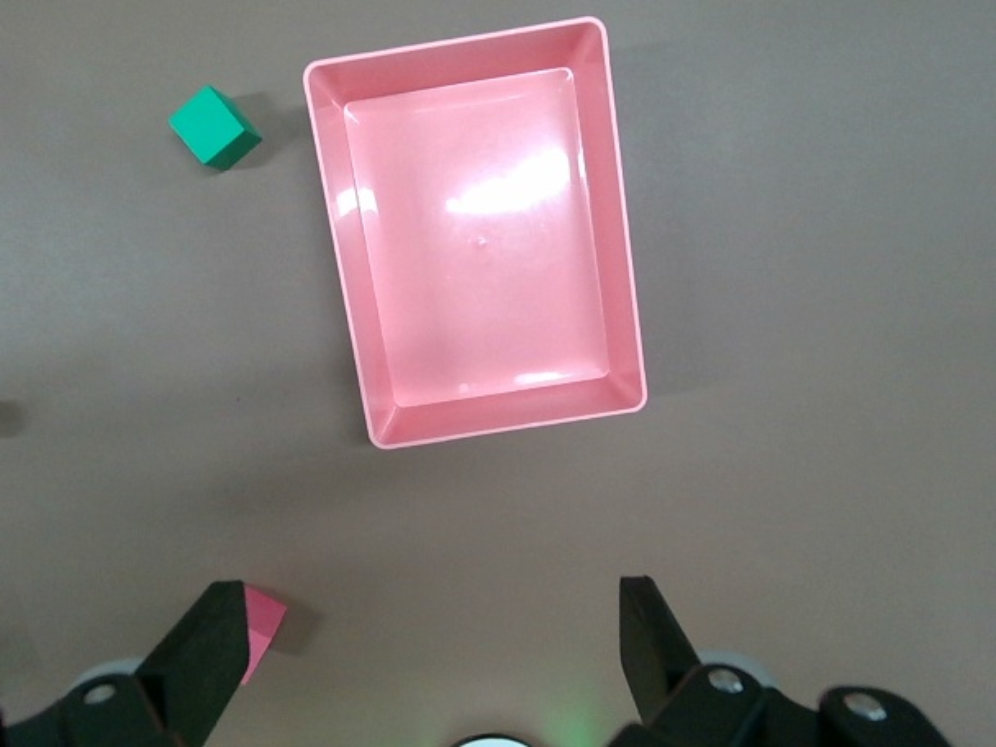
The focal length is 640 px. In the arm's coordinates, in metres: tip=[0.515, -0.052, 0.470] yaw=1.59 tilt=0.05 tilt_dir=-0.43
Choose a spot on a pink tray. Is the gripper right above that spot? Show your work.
Pink tray: pixel (629, 346)
Where the gripper would land: (470, 340)
Gap right in the image ≈ 0.140 m
Gap up in the image ≈ 0.003 m
Image right, in the arm's axes = (cos(yaw), sin(yaw)) = (cos(1.59), sin(1.59)) = (-0.019, 1.000)
Image up, in the arm's axes = (-sin(yaw), cos(yaw)) = (-1.000, -0.019)
Move = gap right × image right + gap up × image up = 0.140 × (-0.019, 1.000) + 0.003 × (-1.000, -0.019) = (-0.006, 0.140) m
Goal = tip + move = (0.515, -0.052) + (-0.006, 0.140) = (0.509, 0.088) m
Length of the move = √((-0.006)² + 0.140²) = 0.140 m
Lined up (within 0.02 m)? 0.140 ≥ 0.02, so no
